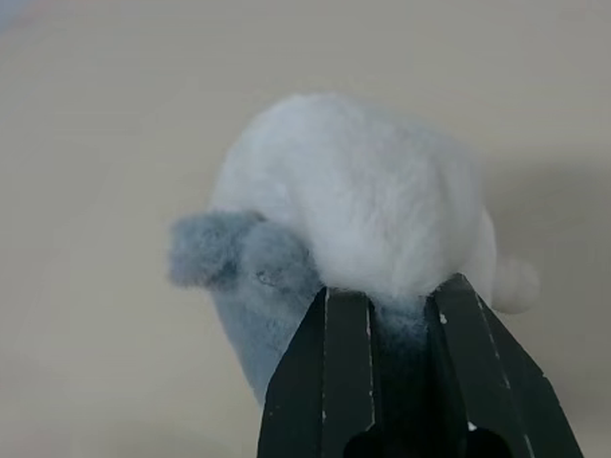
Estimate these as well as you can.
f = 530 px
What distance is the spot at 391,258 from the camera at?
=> Roughly 3.0 in
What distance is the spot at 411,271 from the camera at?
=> Roughly 3.0 in
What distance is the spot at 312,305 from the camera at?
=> Roughly 3.0 in
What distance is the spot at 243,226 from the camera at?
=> Roughly 3.6 in
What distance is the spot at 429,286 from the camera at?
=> Roughly 3.1 in
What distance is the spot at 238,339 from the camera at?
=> Roughly 4.0 in
